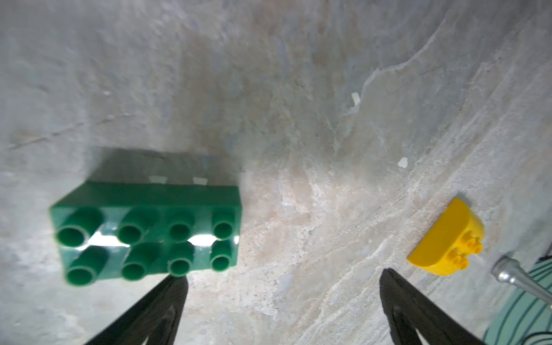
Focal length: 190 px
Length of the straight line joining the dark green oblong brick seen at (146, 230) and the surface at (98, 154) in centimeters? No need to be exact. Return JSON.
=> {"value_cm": 4}
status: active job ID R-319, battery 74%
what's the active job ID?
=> R-319
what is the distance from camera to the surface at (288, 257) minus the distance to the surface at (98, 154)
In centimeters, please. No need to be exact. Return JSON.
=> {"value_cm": 5}
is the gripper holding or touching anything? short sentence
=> No, nothing is visible between the gripper's fingers.
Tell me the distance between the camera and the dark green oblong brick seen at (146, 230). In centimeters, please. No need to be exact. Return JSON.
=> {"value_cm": 7}
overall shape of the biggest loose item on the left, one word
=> Rectangular
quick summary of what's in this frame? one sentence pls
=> A green eight-stud toy brick and a smaller yellow one with a curved edge lie on a mottled grey surface, with a metal-ended item and something teal and ribbed at the lower right edge.
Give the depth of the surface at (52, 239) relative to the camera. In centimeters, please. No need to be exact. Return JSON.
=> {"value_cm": 8}
